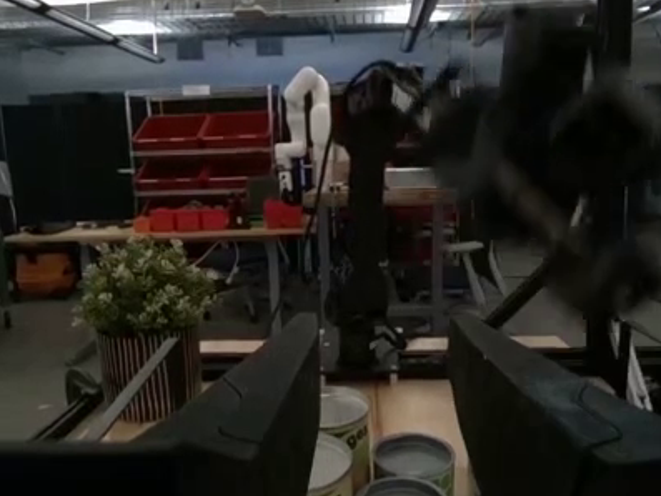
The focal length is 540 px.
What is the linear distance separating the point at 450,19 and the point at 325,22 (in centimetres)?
117.2

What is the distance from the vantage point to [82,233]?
3.32 metres

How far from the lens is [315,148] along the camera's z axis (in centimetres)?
273.3

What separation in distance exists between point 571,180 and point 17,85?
235.37 inches

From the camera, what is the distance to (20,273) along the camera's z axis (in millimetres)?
4761

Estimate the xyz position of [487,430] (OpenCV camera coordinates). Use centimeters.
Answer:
(2.5, 2.9, 8.6)

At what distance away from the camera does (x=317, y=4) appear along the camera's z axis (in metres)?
4.72

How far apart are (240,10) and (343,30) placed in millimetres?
1014

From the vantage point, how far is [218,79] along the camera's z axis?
526.6cm

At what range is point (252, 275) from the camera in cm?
357.3

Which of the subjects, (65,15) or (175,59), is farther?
(175,59)

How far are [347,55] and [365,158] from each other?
4.88 meters

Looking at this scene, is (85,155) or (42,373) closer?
(42,373)

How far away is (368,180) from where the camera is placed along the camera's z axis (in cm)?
71.4

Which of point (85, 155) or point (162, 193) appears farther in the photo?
point (85, 155)

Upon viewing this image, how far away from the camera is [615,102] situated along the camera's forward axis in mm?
319

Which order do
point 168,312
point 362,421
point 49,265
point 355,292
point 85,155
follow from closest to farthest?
point 362,421
point 168,312
point 355,292
point 85,155
point 49,265

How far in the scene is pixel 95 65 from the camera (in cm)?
522.1

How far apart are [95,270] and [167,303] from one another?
11.2cm

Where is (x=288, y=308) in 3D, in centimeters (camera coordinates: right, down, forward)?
(-26.6, 39.3, 350.0)

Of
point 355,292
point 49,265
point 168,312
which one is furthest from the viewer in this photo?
point 49,265

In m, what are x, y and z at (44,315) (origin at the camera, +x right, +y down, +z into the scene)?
(-2.165, 0.511, 4.122)

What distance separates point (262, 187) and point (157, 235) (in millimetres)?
664
